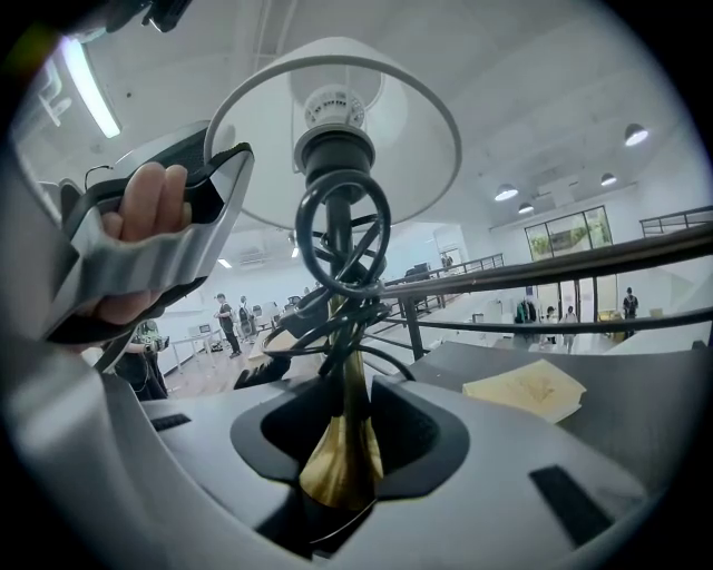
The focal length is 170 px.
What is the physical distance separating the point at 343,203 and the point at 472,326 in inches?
30.70

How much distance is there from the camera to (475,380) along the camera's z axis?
360 millimetres

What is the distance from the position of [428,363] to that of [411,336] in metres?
0.468

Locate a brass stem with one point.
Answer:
[344, 440]

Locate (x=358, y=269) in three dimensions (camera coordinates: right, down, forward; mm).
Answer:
(1, -8, 95)

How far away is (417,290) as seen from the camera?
2.786 feet

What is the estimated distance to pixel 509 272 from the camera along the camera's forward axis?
1.491ft

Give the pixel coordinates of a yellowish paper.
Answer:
(524, 389)

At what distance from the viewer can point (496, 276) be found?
0.497 metres

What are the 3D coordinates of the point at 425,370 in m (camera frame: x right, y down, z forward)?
(0.219, 0.279, 0.487)

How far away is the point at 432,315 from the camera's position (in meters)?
3.185

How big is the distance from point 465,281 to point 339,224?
0.675 m

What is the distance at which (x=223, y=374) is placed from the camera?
97.87 inches

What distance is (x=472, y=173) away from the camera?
3150 millimetres

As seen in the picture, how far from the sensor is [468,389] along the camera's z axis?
0.290 metres

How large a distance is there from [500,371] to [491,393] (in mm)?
161
